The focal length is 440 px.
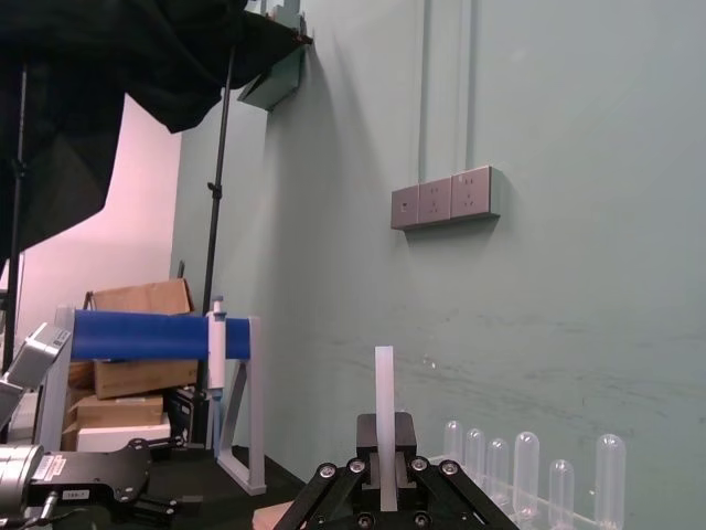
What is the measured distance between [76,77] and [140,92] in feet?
0.52

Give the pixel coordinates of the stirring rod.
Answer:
(384, 388)

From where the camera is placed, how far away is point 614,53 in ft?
2.13

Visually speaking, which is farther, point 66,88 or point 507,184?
point 66,88

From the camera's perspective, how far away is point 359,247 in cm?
110.7

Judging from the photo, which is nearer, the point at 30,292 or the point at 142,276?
the point at 30,292

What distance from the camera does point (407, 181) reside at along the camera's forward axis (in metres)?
0.99

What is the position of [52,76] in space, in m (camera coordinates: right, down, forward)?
(-0.805, -0.516, 1.136)

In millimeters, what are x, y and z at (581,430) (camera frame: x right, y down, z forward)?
(334, 235, 642)

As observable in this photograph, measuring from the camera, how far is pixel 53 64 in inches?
44.64

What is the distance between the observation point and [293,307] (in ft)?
4.41

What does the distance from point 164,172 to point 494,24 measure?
7.184 ft

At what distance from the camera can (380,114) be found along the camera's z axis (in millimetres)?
1088

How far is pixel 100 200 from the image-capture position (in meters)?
1.22

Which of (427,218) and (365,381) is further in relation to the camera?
(365,381)

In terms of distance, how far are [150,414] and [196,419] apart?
0.38 meters

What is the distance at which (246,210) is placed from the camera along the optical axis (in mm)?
1700

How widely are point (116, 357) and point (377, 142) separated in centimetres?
76.3
